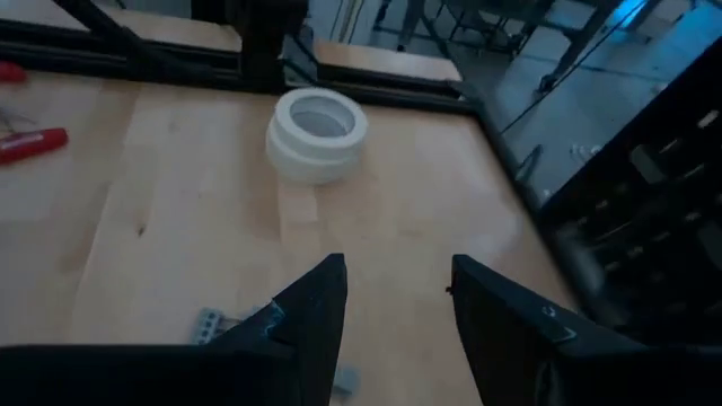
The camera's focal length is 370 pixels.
Say whether the surface at (x=389, y=308) sits closer to the lens than the surface at (x=584, y=354) does. (yes/no)
No
From the camera, how far is the surface at (x=553, y=79)? Tell me briefly.
The surface at (x=553, y=79) sits 255.9 cm from the camera.
How far into the scene is the surface at (x=420, y=305), counting from the camera? Use a full sentence.
The surface at (x=420, y=305) has a depth from the camera of 38.5 cm.
how far away is the surface at (x=420, y=305) from the surface at (x=191, y=226)
Use a full sentence.
The vector from the surface at (x=191, y=226) to the surface at (x=420, y=305) has a length of 25.0 cm.
How far off is the surface at (x=336, y=165) from the surface at (x=553, y=79)? Use a full sentence.
The estimated distance from the surface at (x=336, y=165) to the surface at (x=553, y=79) is 266.3 cm.
how far away is the surface at (x=487, y=128) from the camera in this shot
Use a full sentence.
The range from the camera to the surface at (x=487, y=128) is 61.4 cm.
